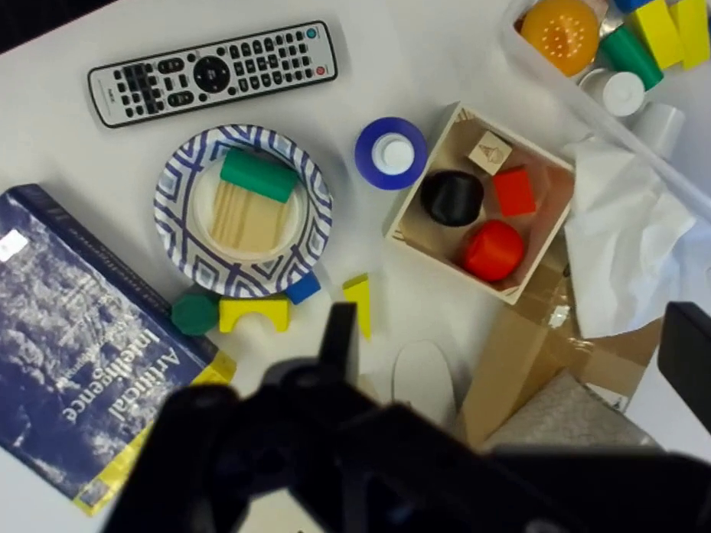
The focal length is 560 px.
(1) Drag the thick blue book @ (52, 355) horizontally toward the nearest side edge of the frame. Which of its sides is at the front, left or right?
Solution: left
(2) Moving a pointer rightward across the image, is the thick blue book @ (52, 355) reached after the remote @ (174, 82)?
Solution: no
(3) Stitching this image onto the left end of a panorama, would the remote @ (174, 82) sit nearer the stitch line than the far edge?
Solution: no
